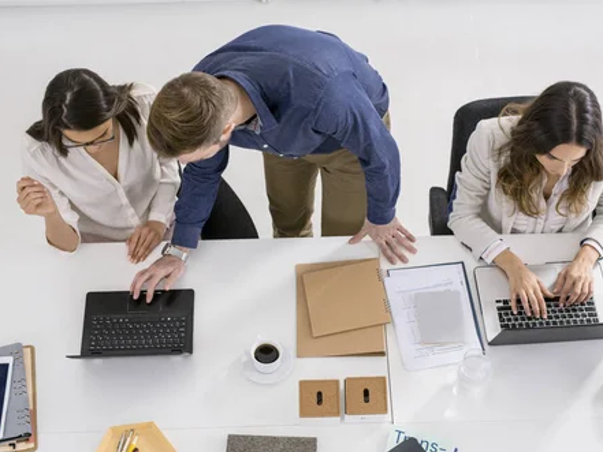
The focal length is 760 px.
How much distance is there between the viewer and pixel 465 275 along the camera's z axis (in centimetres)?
205

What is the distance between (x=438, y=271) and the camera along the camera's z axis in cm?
206

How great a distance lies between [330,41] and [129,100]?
0.58 m

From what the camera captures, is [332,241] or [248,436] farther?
[332,241]

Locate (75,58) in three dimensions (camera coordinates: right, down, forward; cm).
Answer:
(-108, -81, 370)

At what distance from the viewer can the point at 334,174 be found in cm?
235

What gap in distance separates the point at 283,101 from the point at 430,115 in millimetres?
1857

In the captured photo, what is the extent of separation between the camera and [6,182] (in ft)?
10.8

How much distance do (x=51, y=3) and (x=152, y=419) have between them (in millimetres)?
2693

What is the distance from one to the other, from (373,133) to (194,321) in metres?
0.68

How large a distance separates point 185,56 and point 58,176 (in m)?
1.72

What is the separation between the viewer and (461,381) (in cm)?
188

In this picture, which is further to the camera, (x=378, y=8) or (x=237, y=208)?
(x=378, y=8)

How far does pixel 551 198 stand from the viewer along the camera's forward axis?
2.07 metres

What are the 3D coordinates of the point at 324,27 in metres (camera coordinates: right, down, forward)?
(0.12, -0.98, 3.76)

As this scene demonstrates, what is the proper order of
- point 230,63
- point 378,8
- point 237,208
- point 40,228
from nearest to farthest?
1. point 230,63
2. point 237,208
3. point 40,228
4. point 378,8

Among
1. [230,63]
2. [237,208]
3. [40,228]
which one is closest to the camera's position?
[230,63]

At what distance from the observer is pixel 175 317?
198 cm

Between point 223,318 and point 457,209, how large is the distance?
736 millimetres

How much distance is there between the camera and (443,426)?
182 centimetres

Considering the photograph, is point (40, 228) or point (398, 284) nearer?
point (398, 284)

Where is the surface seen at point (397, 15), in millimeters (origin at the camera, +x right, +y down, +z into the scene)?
(477, -1047, 3776)

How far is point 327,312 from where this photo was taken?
6.52ft
